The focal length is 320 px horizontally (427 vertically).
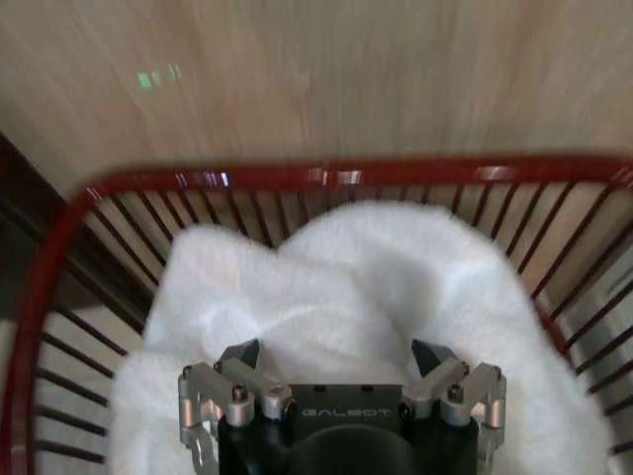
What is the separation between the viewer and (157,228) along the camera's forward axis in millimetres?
257

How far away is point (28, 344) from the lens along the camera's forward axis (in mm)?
191

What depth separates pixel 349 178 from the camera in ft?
0.70

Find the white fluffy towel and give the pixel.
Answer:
(367, 308)
